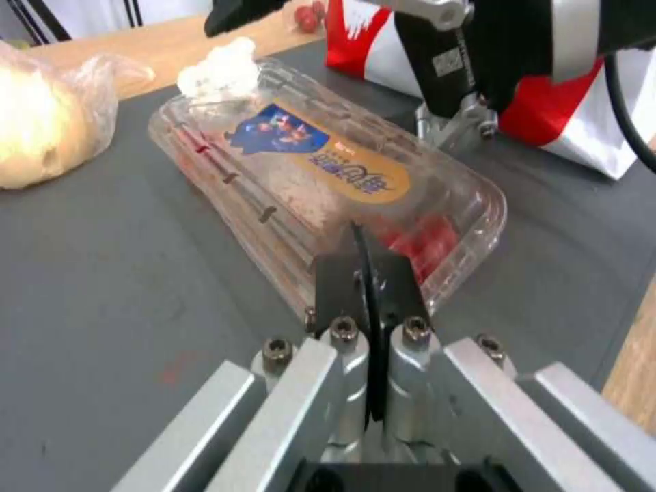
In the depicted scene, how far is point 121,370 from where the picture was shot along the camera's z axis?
140 mm

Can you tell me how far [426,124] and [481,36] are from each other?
0.06m

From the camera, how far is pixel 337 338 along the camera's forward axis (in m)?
0.09

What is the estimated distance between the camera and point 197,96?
27.1cm

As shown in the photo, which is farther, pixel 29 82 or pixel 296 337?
pixel 29 82

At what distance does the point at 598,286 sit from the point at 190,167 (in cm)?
23.8

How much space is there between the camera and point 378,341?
102 millimetres

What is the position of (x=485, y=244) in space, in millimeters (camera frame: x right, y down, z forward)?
(86, -1, 181)

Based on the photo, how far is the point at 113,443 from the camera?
4.79 inches

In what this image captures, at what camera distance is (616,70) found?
0.18 metres

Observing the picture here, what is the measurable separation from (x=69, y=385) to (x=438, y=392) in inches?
5.73

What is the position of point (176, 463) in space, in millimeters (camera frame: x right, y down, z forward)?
(-29, 31, 63)

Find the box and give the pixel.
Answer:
[287, 157]

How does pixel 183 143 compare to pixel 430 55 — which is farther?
pixel 183 143

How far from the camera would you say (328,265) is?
12.2cm

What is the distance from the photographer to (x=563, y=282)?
0.17m

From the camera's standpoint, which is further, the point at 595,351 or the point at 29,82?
the point at 29,82

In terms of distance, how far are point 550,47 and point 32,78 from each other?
29.9 cm
